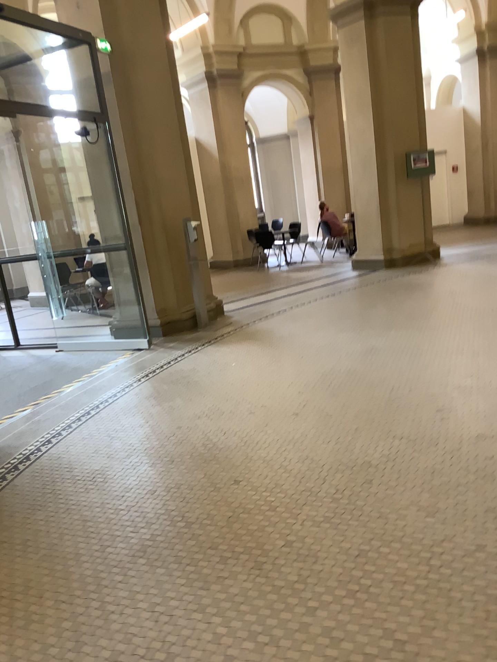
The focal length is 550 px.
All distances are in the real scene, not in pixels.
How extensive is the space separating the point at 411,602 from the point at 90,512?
1635mm

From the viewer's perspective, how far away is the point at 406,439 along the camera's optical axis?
10.1 feet

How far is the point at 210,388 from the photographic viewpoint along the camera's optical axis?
4.40 metres

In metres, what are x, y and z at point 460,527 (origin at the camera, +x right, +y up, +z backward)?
(0.87, -0.82, -2.26)

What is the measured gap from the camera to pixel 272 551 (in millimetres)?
2287

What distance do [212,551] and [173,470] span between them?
83cm

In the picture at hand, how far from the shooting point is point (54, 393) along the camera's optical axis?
16.0 ft

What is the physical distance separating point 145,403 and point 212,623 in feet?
8.11

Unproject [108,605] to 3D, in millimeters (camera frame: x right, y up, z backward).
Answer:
(-539, -1058, -2105)

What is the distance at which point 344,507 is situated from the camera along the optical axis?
253 cm

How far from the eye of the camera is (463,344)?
457 cm

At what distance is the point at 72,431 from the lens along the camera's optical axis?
390cm

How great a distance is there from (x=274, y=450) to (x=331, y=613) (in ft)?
4.34

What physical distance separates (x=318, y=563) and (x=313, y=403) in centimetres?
169

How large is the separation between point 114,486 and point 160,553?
755mm

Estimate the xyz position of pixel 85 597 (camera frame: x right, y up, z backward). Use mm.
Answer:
(-648, -1060, -2170)

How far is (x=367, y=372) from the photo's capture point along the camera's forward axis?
424 centimetres

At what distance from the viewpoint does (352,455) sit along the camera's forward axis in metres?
3.00
